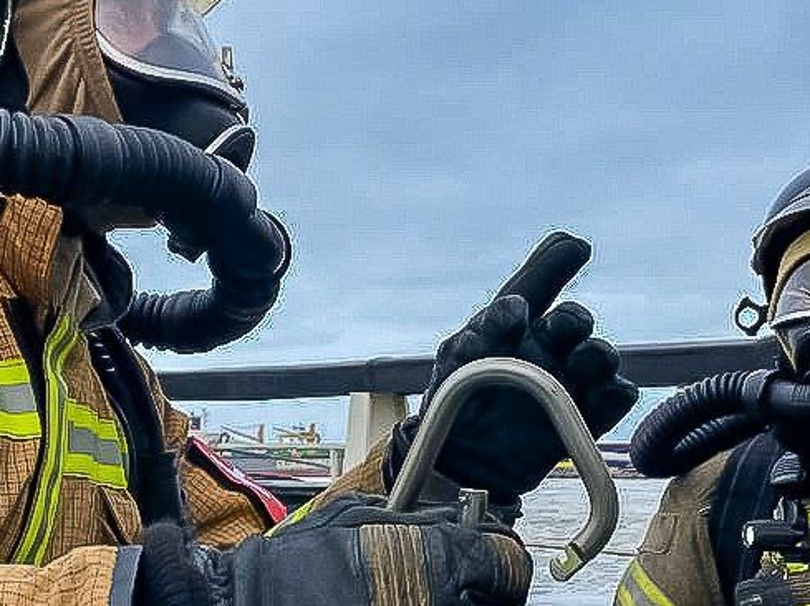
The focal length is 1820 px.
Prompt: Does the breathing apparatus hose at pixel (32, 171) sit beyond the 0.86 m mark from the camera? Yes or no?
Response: yes

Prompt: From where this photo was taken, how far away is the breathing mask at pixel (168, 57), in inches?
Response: About 50.4 in.

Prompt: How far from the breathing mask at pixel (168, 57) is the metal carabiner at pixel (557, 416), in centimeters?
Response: ~44.9 cm

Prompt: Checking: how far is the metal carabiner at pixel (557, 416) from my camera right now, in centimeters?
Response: Looks like 98.5 cm.

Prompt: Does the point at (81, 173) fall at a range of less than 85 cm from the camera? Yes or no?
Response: no

